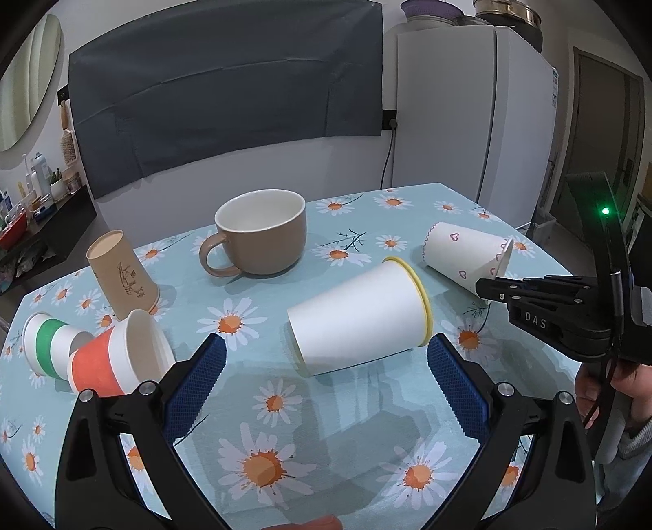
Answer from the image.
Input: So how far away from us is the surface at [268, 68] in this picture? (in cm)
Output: 61.6
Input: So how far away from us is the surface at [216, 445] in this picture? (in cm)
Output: 13.2
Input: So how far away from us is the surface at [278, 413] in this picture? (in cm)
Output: 15.7
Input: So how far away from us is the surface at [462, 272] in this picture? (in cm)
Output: 22.8
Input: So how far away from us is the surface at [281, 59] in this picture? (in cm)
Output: 61.1
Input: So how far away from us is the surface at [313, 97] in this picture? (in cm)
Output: 73.6
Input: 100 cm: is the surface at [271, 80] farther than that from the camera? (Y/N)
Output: N
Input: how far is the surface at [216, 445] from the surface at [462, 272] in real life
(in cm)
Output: 26.6
